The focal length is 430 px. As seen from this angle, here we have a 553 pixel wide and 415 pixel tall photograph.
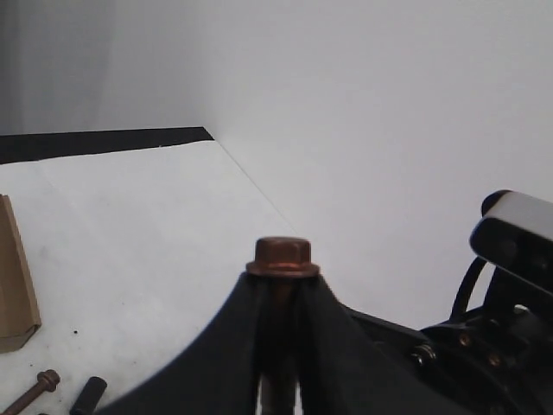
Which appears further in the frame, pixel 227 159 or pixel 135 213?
pixel 227 159

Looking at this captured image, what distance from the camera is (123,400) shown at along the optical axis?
61 mm

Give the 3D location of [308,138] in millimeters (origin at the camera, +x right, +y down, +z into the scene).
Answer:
(55, -89, 760)

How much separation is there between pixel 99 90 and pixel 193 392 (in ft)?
3.456

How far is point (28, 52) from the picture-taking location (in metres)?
1.086

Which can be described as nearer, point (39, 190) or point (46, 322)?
point (46, 322)

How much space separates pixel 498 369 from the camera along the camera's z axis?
6.05 inches

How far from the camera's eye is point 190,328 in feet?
1.685

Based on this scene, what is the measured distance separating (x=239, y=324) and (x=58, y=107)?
3.816ft

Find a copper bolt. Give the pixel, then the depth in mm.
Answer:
(282,258), 112 mm

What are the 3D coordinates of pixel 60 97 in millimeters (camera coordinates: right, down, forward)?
(-543, -229, 1075)

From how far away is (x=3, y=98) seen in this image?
118.7cm

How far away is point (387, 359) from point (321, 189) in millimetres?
695

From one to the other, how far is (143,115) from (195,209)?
0.379 meters

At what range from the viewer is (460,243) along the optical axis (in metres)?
0.665

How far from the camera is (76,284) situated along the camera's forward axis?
462 mm

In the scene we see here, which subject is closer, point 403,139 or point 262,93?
point 403,139

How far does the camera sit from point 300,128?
2.505 ft
